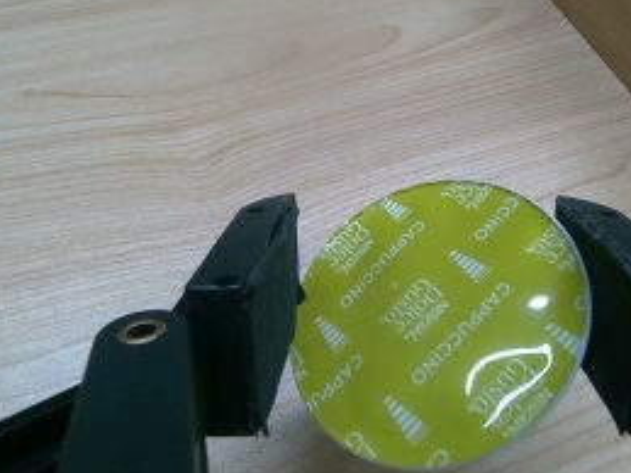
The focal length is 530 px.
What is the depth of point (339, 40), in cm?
21.3
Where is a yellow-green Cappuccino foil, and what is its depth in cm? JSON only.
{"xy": [447, 310], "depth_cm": 8.1}
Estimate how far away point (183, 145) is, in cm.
17.6
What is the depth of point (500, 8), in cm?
23.6
